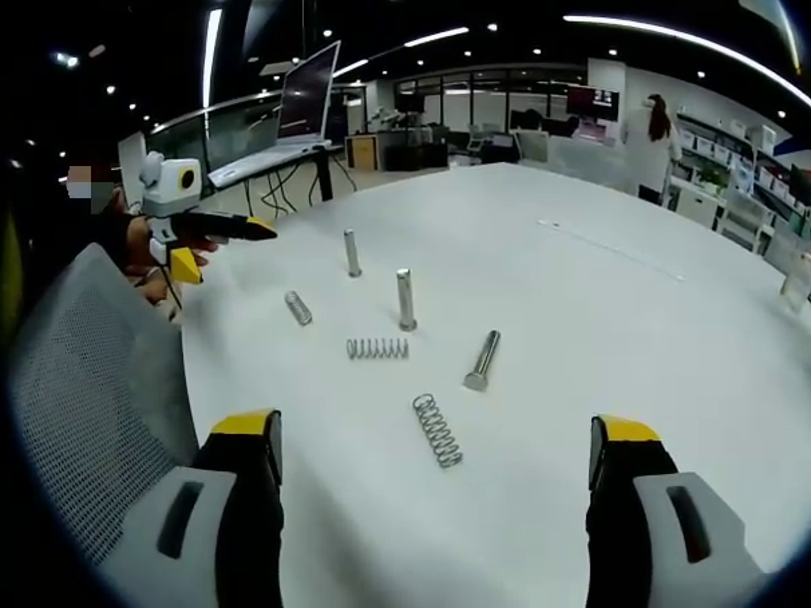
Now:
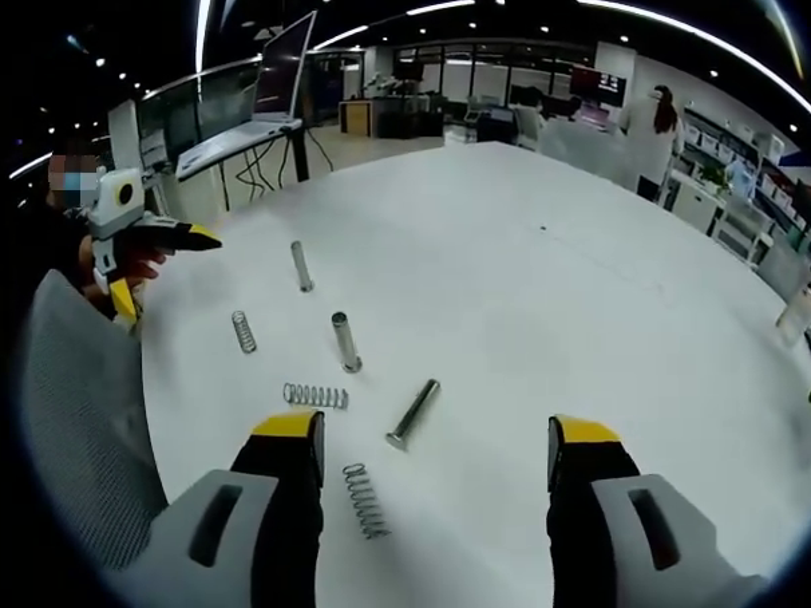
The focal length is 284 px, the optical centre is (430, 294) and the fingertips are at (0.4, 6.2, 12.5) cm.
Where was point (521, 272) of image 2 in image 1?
[544, 258]
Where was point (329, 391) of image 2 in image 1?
[392, 343]
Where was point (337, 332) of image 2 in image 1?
[400, 289]
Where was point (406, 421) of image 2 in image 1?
[485, 361]
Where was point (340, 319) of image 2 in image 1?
[405, 274]
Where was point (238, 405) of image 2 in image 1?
[298, 367]
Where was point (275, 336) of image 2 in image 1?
[329, 311]
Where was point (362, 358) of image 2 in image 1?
[415, 320]
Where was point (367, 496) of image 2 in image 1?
[439, 425]
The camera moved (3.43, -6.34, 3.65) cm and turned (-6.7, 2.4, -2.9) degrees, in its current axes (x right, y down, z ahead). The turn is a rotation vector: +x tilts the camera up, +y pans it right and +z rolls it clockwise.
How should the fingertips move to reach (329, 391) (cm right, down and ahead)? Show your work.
Match in image 1: (392, 343)
Lens distortion: too large to triangulate
Depth by eye: about 20.2 cm
Right of the camera: about -7.8 cm
Down from the camera: about 7.5 cm
Offset = (right, down, depth) - fingertips = (-7.8, 7.5, 20.2) - (0.4, 6.2, 12.5) = (-8.2, 1.3, 7.7) cm
Is that point where the fingertips would close? no
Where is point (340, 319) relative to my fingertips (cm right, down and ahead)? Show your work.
Match in image 1: (405, 274)
Lens distortion: small
With the camera's turn undone = (405, 274) rotated by (6.7, -2.4, 2.9) degrees = (394, 238)
Parallax in y = 238 - 319 = -81 px
Pixels from centre = 238 - 294 = -56 px
Depth = (focal length * move down - pixels from centre * move ahead) / parallax = (284 * (-6.34) - (-56) * 3.65) / (-81) = (-1800.56 - (-204.4)) / (-81) = -1596.16 / (-81) = 19.7 cm
Right of the camera: about -6.5 cm
Down from the camera: about 1.8 cm
Offset = (right, down, depth) - fingertips = (-6.5, 1.8, 19.7) - (0.4, 6.2, 12.5) = (-6.9, -4.4, 7.2) cm
Is that point where the fingertips would close? no
